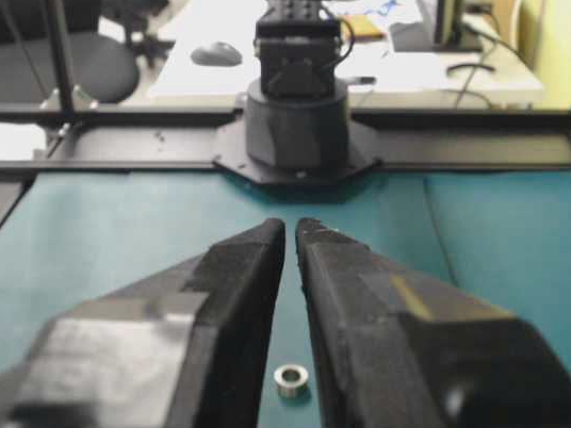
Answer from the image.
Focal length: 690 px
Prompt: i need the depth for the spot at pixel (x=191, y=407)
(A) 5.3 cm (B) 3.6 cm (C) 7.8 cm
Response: C

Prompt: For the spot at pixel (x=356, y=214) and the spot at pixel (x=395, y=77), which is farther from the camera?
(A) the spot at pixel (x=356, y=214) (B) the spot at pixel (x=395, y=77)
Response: B

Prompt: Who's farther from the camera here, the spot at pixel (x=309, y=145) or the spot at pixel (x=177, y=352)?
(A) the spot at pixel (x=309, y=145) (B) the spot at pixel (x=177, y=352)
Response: A

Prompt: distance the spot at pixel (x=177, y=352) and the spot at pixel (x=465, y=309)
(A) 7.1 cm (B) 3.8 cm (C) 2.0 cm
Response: B

